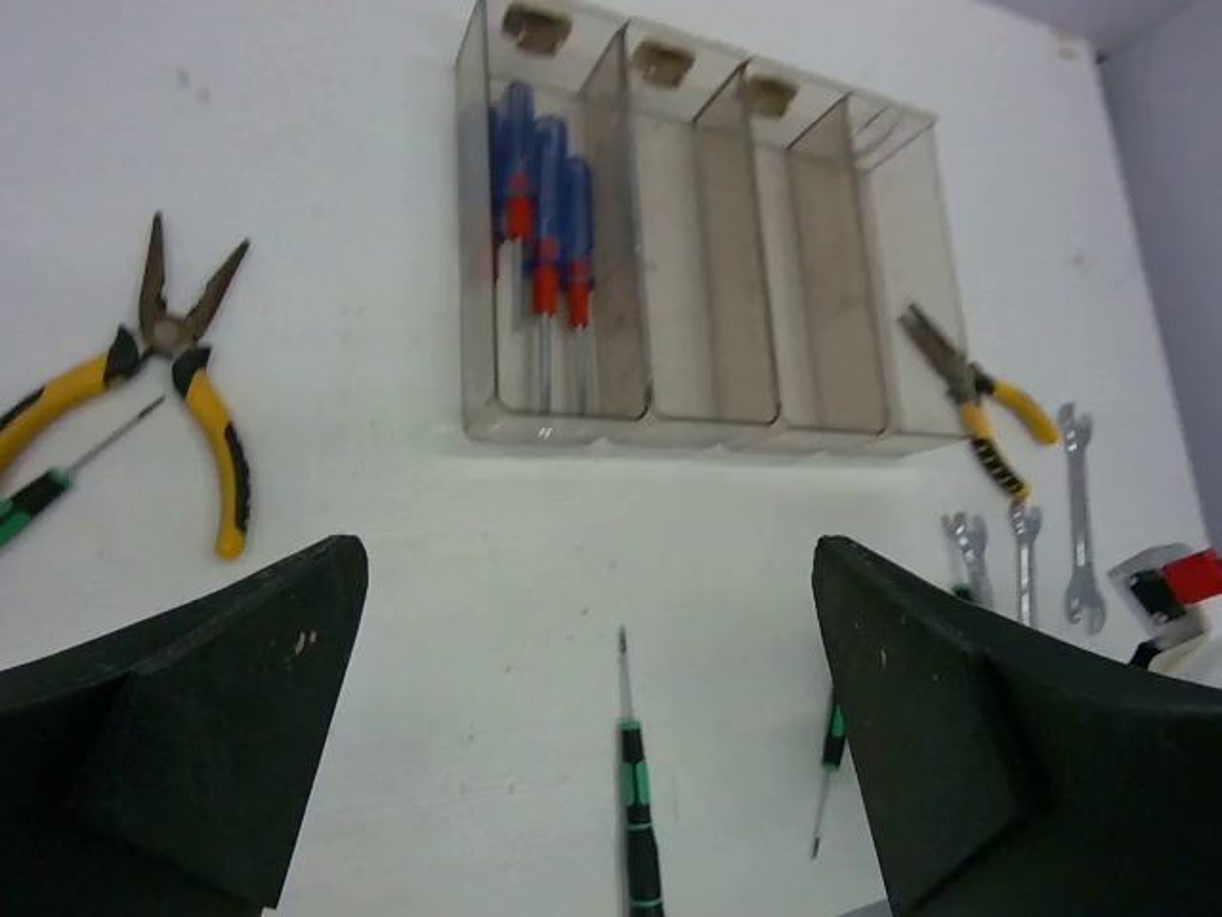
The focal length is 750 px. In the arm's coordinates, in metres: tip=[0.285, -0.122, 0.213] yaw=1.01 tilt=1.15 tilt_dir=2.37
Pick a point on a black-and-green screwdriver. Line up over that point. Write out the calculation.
Black-and-green screwdriver: pixel (634, 772)
Going straight down, the gripper lands at: (400, 599)
Error right in the image ≈ 0.117 m
Error up in the image ≈ -0.083 m
Image right, in the arm's axes = (cos(yaw), sin(yaw)) = (cos(1.01), sin(1.01)) = (0.532, 0.847)
Image up, in the arm's axes = (-sin(yaw), cos(yaw)) = (-0.847, 0.532)
Move = error right × image right + error up × image up = 0.117 × (0.532, 0.847) + (-0.083) × (-0.847, 0.532) = (0.133, 0.055) m
Goal = tip + move = (0.285, -0.122) + (0.133, 0.055) = (0.418, -0.067) m
Length of the move = √(0.133² + 0.055²) = 0.144 m
Already lined up (within 0.02 m)? 0.144 ≥ 0.02, so no
